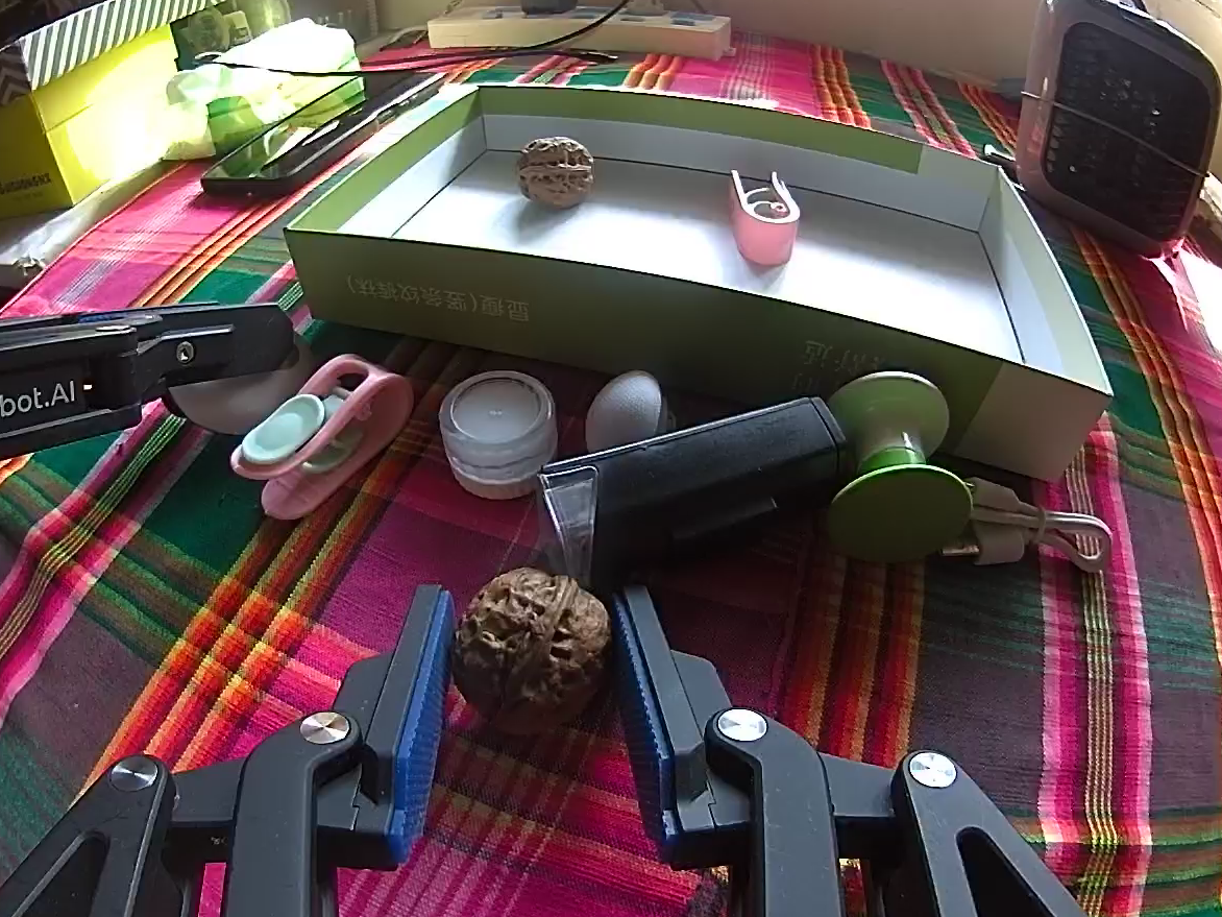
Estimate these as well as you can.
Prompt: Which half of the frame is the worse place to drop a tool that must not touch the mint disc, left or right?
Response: Left.

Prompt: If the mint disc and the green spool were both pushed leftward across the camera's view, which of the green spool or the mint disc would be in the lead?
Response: The mint disc.

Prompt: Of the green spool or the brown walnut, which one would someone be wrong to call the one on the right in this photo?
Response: The brown walnut.

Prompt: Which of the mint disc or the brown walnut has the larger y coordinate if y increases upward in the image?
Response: The mint disc.

